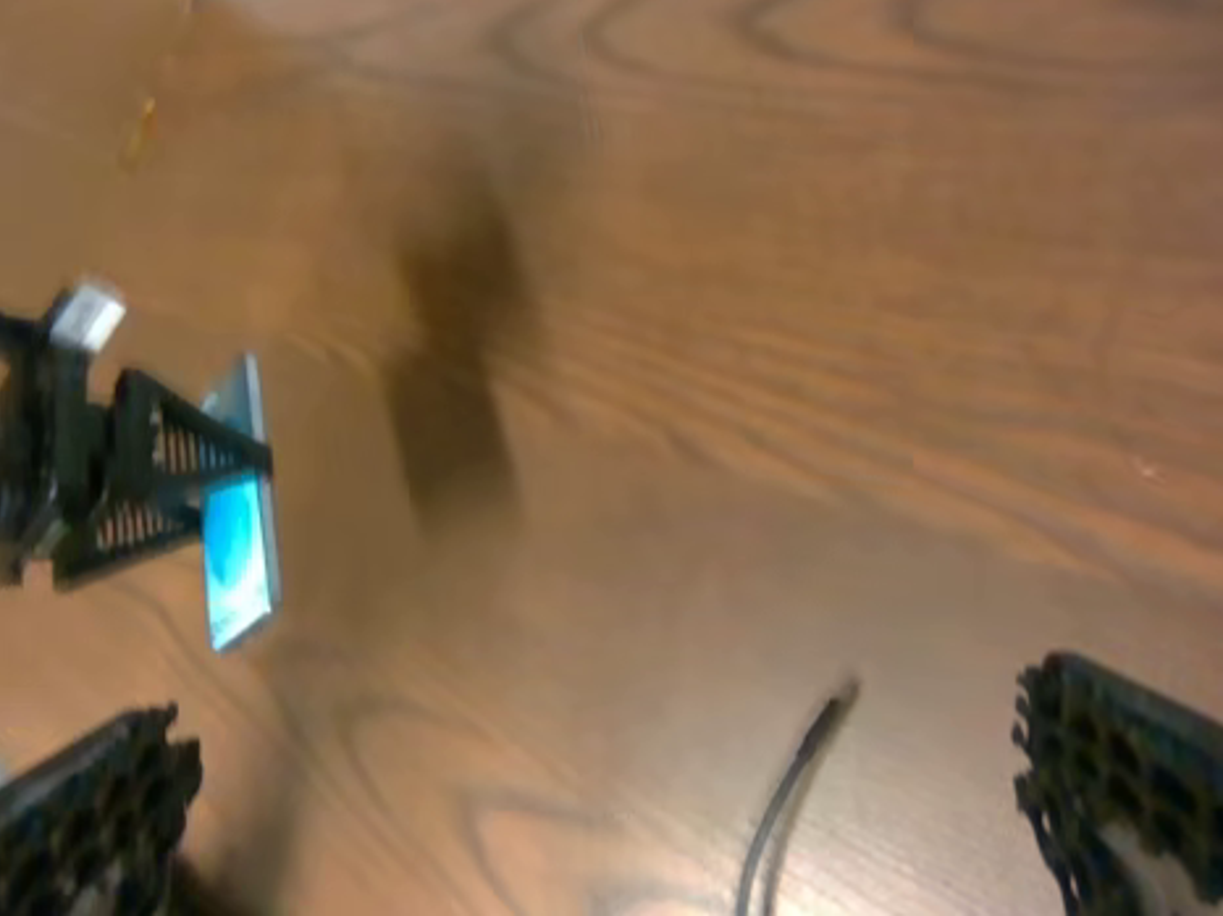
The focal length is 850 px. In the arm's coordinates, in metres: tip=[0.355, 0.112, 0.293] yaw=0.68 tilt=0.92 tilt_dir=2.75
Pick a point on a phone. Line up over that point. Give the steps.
Phone: at (242, 557)
Where the gripper would land: (982, 746)
Offset right in the image: about -0.301 m
Offset up in the image: about 0.085 m
Image right, in the arm's axes = (cos(yaw), sin(yaw)) = (cos(0.68), sin(0.68)) = (0.778, 0.629)
Image up, in the arm's axes = (-sin(yaw), cos(yaw)) = (-0.629, 0.778)
Move = offset right * image right + offset up * image up = -0.301 * (0.778, 0.629) + 0.085 * (-0.629, 0.778) = (-0.288, -0.123) m
Target = tip + move = (0.355, 0.112) + (-0.288, -0.123) = (0.067, -0.011) m
Length of the move = sqrt((-0.288)^2 + (-0.123)^2) = 0.313 m
Lined up already (within 0.02 m)? 0.313 >= 0.02, so no
